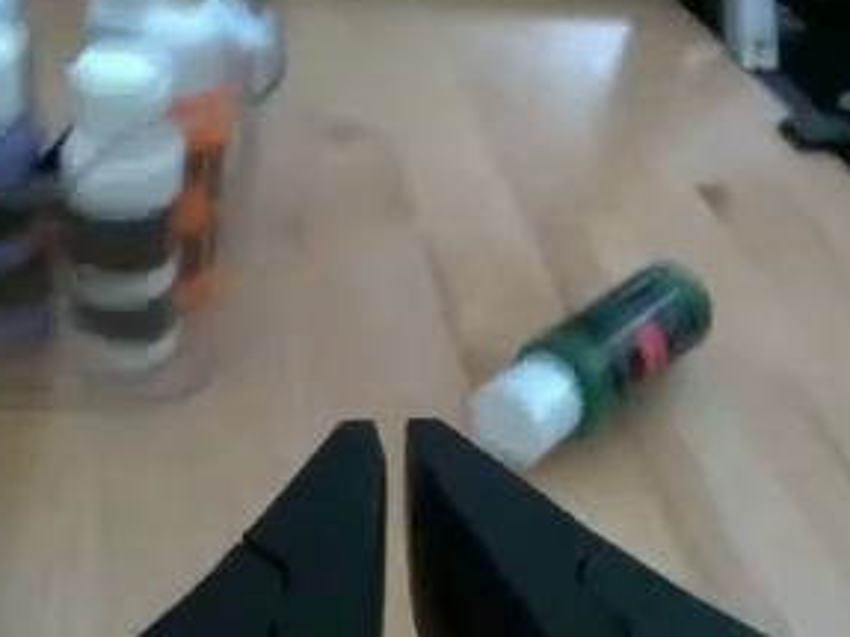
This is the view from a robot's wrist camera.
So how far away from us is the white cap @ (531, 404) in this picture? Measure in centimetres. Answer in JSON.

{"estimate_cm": 28.7}

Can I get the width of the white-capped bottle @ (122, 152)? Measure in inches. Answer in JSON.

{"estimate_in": 1.2}

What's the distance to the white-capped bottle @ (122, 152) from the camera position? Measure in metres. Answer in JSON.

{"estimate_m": 0.260}

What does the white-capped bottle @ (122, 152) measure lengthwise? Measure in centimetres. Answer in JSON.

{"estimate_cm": 10.0}

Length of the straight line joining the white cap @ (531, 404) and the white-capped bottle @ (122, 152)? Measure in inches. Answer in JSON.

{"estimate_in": 5.5}

